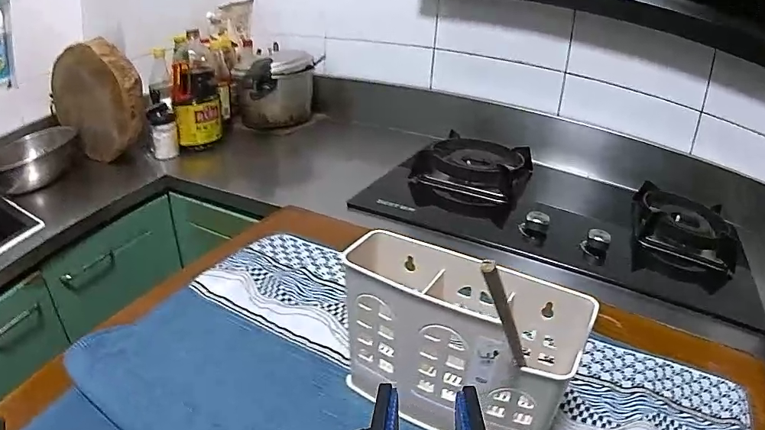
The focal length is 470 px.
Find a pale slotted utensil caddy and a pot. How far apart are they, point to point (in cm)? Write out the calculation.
Pale slotted utensil caddy: at (424, 326), depth ≈ 34.3 cm
Pot: at (276, 85), depth ≈ 104.2 cm
Difference across the image ≈ 62.6 cm
Depth difference = 104.2 - 34.3 = 69.9 cm
Distance = sqrt(difference across the image^2 + depth difference^2) = sqrt(62.6^2 + 69.9^2) = 93.8 cm
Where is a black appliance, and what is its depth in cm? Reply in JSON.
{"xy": [653, 243], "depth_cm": 76.3}
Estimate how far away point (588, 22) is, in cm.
87.6
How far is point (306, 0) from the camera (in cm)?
111.0
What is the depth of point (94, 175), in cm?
88.0
